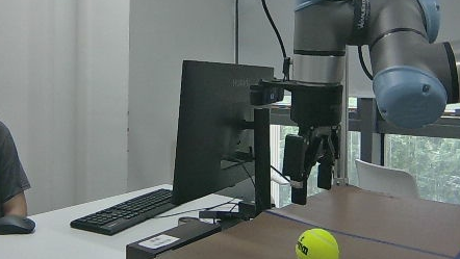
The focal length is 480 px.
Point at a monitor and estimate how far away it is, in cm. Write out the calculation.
Location: (219, 150)
Edge pixels: (221, 190), (228, 63)
Size in the image = sqrt((228 - 221)^2 + (190 - 63)^2) = 127 px
Real size: about 31.9 cm
Depth = focal length * real size / size in the image = 480 * 31.9 / 127 = 120.6 cm
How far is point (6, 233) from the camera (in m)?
1.242
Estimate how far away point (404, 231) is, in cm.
98.2
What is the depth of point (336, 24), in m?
0.676
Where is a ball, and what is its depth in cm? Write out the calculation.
Location: (318, 254)
Edge pixels: (296, 250), (338, 250)
Size in the image = 338 - 296 = 42 px
Real size: about 6.7 cm
Depth = focal length * real size / size in the image = 480 * 6.7 / 42 = 76.6 cm
